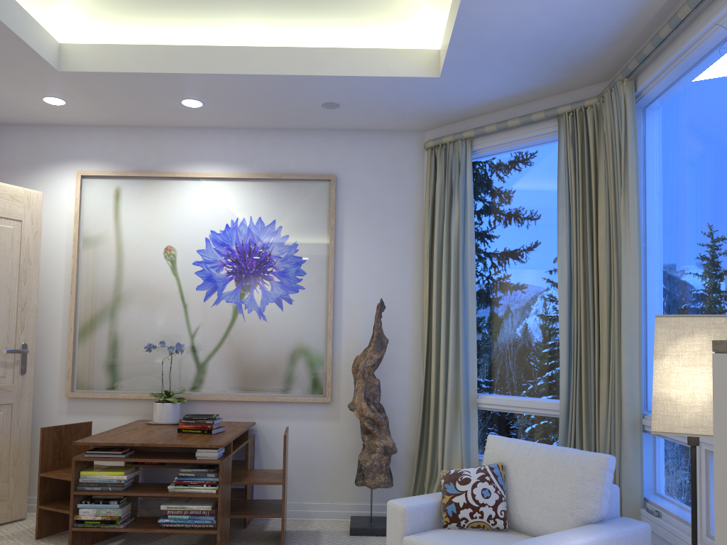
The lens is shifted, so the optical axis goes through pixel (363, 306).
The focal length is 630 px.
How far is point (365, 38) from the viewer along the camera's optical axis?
3367 mm

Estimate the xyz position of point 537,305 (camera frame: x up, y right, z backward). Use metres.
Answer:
(0.00, 0.98, -3.56)

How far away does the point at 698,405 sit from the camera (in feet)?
5.38

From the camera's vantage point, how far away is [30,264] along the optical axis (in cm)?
387

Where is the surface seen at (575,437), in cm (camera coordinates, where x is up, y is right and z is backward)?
(-68, 110, -325)

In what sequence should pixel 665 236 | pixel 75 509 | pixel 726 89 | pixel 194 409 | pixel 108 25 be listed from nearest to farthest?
pixel 726 89 < pixel 665 236 < pixel 75 509 < pixel 108 25 < pixel 194 409

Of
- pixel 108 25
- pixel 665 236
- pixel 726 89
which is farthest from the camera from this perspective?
pixel 108 25

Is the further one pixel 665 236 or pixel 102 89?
pixel 102 89

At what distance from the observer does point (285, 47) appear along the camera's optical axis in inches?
129

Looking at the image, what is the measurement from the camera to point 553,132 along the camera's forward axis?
3.48 m

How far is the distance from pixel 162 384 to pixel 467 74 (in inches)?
98.1

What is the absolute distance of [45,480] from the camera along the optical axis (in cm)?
350

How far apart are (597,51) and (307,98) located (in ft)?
5.12

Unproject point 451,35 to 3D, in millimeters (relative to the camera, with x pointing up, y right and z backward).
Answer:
(1216, 394, -2826)

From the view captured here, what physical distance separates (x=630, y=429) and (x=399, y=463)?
1569mm

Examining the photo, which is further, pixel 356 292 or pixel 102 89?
pixel 356 292

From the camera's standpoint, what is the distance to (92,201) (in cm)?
408

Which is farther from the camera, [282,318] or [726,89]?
[282,318]

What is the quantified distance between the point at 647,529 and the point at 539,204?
1.88 metres

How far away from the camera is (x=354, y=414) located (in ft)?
13.1

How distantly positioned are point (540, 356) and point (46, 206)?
3.24 m

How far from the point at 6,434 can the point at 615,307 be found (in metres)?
3.48

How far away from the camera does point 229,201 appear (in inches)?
160
